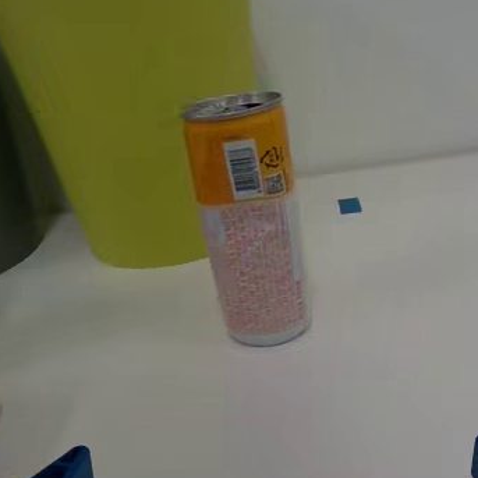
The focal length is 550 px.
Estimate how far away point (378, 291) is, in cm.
35.6
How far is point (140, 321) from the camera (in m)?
0.365
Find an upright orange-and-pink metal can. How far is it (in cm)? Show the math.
Location: (250, 220)
Endpoints: (230, 94), (266, 346)
Span in pixels = √((266 − 230)² + (346 − 94)²) = 255 px
True span ≈ 13.9 cm
Depth = focal length × true span ÷ span in pixels = 550 × 13.9 ÷ 255 = 30.0 cm
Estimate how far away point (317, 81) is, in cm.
54.3
